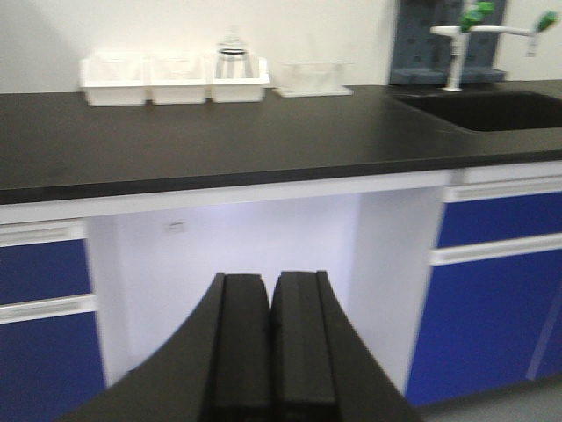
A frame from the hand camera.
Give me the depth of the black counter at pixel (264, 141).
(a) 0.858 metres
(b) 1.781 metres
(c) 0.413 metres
a

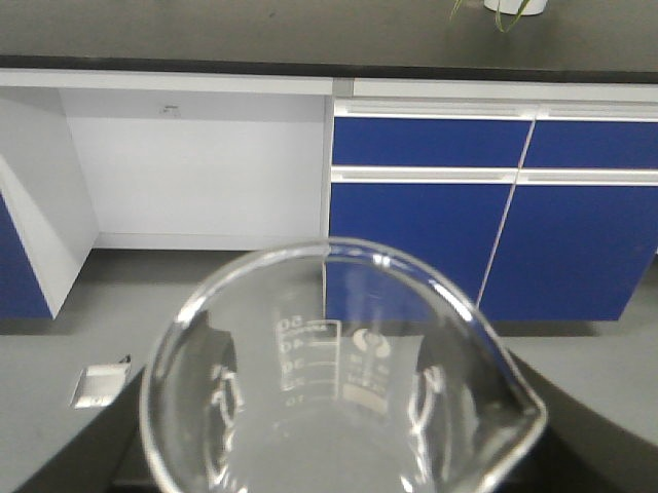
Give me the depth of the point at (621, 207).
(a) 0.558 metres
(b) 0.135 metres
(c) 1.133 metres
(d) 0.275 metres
c

